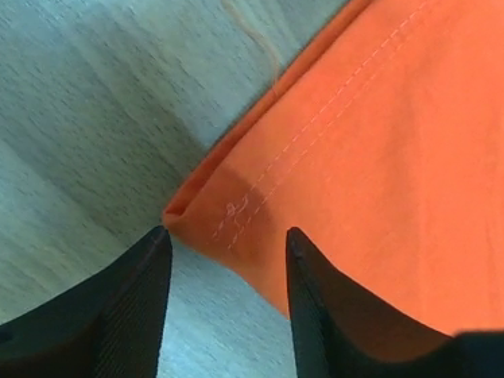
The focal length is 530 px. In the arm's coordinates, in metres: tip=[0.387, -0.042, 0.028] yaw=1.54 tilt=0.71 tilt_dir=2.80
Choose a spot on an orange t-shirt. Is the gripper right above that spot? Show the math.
Orange t-shirt: at (466, 138)
Spot straight below the gripper: (216, 229)
Error right in the image ~ 0.085 m
Error up in the image ~ 0.025 m
Image right, in the arm's axes = (cos(yaw), sin(yaw)) = (cos(1.54), sin(1.54)) = (0.031, 1.000)
Image up, in the arm's axes = (-sin(yaw), cos(yaw)) = (-1.000, 0.031)
Move = error right * image right + error up * image up = 0.085 * (0.031, 1.000) + 0.025 * (-1.000, 0.031) = (-0.022, 0.086) m
Target = tip + move = (0.387, -0.042) + (-0.022, 0.086) = (0.365, 0.044) m
Distance to move = sqrt((-0.022)**2 + 0.086**2) = 0.089 m
Lined up (within 0.02 m)? 0.089 >= 0.02, so no
